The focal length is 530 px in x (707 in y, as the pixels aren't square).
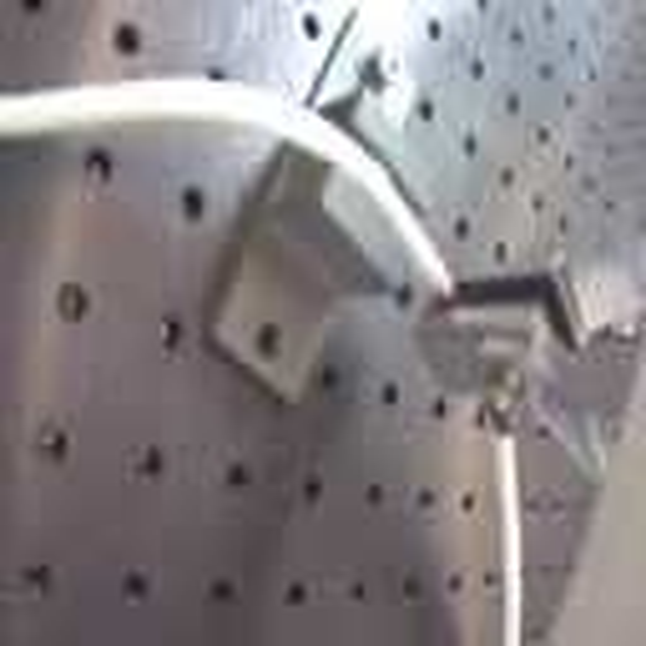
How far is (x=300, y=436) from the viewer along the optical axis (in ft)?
0.489

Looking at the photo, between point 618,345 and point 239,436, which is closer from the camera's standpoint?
point 239,436

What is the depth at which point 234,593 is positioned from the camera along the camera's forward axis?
138 millimetres

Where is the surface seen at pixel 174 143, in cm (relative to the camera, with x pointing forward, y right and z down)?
(12.4, -3.8, -3.4)

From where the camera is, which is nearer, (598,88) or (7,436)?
(7,436)

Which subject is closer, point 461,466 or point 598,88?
point 461,466

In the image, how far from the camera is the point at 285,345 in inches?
5.53

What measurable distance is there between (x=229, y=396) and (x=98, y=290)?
0.040 meters

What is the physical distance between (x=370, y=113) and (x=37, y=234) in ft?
0.266

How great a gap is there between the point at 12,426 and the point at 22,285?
2.4 cm

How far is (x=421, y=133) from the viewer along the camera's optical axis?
6.84 inches

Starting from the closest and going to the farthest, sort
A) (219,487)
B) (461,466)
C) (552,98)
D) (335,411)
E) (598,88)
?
(219,487) → (335,411) → (461,466) → (552,98) → (598,88)

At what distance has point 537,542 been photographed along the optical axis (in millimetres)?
231

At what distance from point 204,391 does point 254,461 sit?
0.83 inches

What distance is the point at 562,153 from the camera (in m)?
0.231

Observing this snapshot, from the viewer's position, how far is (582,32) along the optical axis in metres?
0.245

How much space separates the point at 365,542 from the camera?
16.5 centimetres

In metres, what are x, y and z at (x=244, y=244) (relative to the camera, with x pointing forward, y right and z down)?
(0.135, -0.021, -0.016)

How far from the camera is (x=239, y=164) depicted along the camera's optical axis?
0.135 meters

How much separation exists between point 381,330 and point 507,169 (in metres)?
0.085

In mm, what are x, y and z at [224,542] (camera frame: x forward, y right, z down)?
(136, -28, 43)

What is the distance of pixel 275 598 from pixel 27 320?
0.291ft

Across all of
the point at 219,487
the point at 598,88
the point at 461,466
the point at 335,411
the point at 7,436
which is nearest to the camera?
the point at 7,436
